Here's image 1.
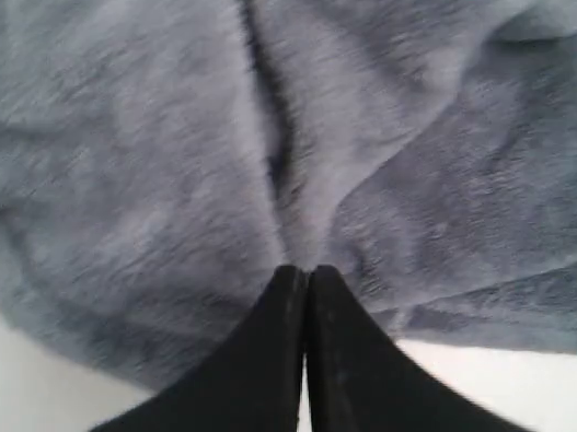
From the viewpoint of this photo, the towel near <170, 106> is 150 mm away.
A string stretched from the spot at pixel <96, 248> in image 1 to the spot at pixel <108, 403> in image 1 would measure 121 mm.
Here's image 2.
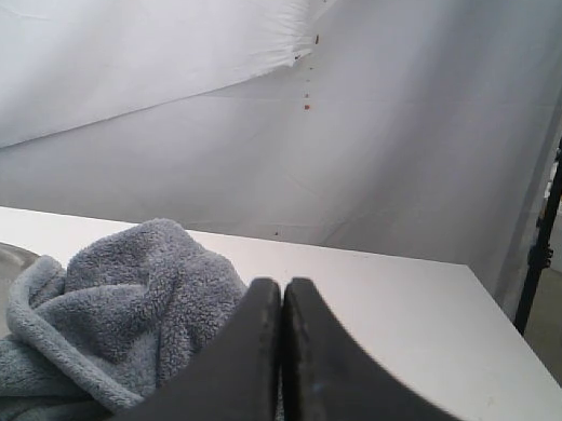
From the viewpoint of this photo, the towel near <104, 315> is 333 mm away.
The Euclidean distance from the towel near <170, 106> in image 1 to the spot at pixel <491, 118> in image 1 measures 126 mm.
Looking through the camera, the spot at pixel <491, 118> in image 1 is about 207 mm away.
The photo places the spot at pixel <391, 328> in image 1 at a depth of 235 mm.
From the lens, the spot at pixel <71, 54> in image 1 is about 158 mm away.
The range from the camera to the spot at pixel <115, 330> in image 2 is 331 mm.
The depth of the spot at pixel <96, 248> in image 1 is 163 mm.
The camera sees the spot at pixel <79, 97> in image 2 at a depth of 900 mm.
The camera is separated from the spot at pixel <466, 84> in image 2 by 939 mm.
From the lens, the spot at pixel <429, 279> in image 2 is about 680 mm away.
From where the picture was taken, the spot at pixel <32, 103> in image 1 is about 173 mm away.
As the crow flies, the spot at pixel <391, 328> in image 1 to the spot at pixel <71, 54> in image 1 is 163 mm.
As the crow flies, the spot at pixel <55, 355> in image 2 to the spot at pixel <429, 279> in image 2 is 484 mm.
